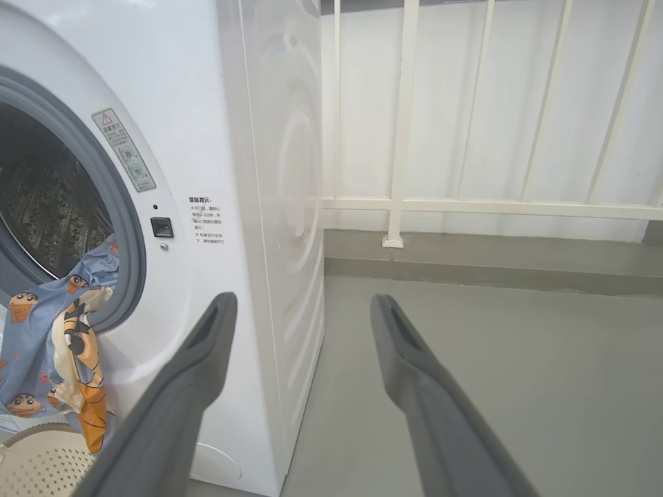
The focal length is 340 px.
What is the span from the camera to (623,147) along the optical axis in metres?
1.149

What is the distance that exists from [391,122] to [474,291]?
616mm

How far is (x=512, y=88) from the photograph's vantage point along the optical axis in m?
1.113

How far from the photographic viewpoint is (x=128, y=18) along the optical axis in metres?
0.256

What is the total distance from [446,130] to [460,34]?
26.7 centimetres

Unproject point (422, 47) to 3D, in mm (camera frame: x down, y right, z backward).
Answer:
(-611, 271, -1105)

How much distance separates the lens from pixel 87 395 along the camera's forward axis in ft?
1.316

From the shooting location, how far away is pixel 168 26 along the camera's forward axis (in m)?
0.255

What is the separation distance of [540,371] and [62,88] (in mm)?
982

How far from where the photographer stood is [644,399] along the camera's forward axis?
2.367 ft

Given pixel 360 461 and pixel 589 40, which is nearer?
pixel 360 461

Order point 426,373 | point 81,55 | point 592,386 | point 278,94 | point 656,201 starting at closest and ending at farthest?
point 426,373, point 81,55, point 278,94, point 592,386, point 656,201

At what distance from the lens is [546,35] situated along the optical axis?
1.053 meters

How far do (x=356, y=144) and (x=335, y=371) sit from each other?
31.06 inches

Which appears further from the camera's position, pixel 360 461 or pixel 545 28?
pixel 545 28

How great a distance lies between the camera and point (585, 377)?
0.778 metres

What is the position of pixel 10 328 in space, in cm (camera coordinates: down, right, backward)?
(11.2, -45.8, -42.0)

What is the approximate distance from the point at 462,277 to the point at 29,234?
1140 millimetres

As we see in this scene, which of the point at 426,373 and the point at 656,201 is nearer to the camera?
the point at 426,373

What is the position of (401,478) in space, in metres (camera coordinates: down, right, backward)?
(0.387, 0.118, -0.551)

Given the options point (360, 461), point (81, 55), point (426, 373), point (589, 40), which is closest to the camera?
point (426, 373)

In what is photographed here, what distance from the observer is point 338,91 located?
3.756 feet

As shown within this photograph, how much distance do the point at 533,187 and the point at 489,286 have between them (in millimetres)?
362
